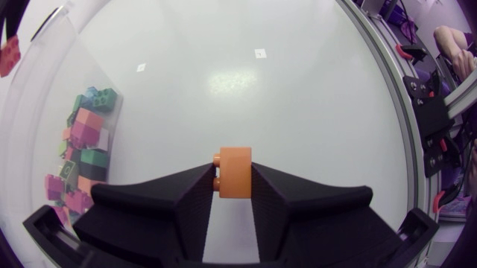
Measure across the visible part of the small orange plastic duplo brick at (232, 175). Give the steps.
True size ≈ 3.2 cm
Edge pixels: (232, 147), (232, 197)
Size in the image = 197 - 147 = 50 px
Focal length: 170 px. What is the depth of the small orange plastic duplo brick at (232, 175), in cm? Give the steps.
Depth = focal length × true size / size in the image = 170 × 3.2 / 50 = 10.9 cm
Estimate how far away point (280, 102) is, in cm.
19.9
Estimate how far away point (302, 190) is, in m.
0.050
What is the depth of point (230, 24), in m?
0.261
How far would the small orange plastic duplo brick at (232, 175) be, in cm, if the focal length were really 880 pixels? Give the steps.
Depth = focal length × true size / size in the image = 880 × 3.2 / 50 = 56.3 cm
